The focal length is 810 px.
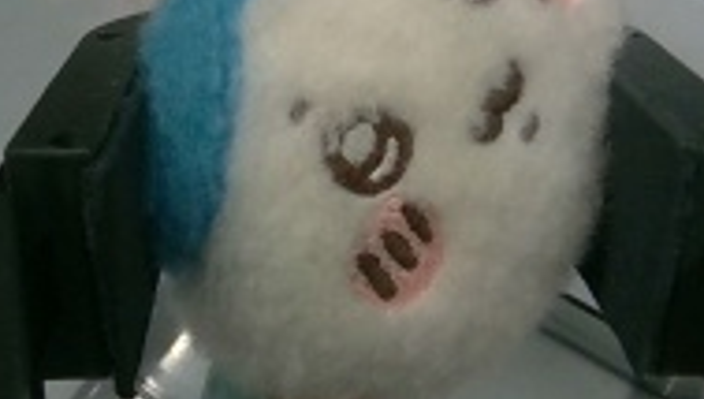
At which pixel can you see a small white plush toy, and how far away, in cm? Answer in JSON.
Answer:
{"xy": [370, 151], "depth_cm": 7.1}

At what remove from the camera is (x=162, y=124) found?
79 millimetres

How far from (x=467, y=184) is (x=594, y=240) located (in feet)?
0.073

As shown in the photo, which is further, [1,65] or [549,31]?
[1,65]

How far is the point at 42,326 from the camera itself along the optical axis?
74mm

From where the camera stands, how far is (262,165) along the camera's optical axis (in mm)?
70

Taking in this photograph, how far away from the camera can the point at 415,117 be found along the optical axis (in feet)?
0.234

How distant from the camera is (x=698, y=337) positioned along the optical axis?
8.3cm

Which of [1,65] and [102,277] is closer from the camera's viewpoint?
[102,277]

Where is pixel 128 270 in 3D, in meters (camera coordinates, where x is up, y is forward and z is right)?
(-0.007, 0.078, -0.022)

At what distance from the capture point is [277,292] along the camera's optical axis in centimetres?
7.2

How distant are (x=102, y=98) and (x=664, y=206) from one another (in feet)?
0.180

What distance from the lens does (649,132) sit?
3.16 inches

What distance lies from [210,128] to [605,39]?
0.042 m

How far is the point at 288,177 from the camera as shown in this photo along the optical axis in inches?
2.75

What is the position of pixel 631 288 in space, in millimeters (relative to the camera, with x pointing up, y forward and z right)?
(-9, 84, 28)
